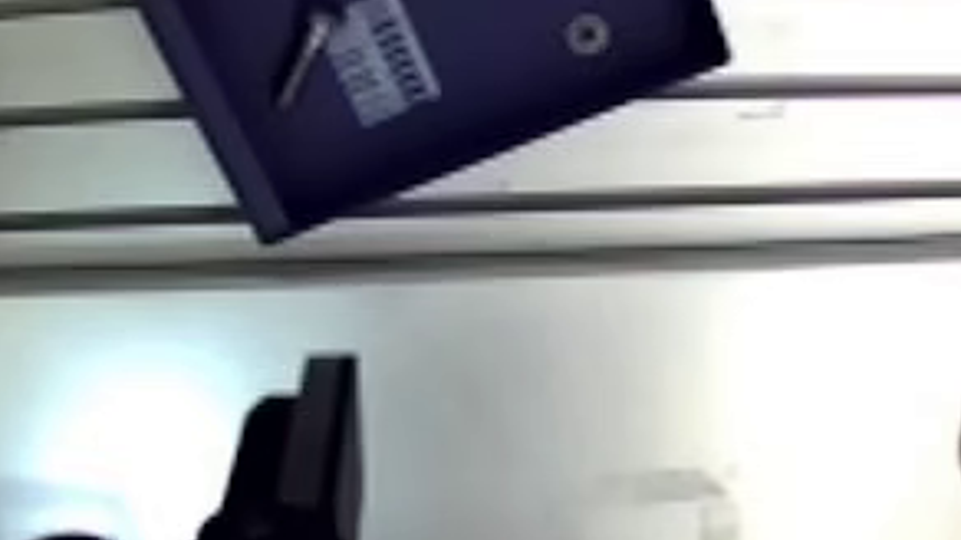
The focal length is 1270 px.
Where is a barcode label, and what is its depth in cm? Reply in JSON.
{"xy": [383, 67], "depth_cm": 52.0}
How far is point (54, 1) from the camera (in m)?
0.519
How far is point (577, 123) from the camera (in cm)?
50.4
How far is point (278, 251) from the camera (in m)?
0.562
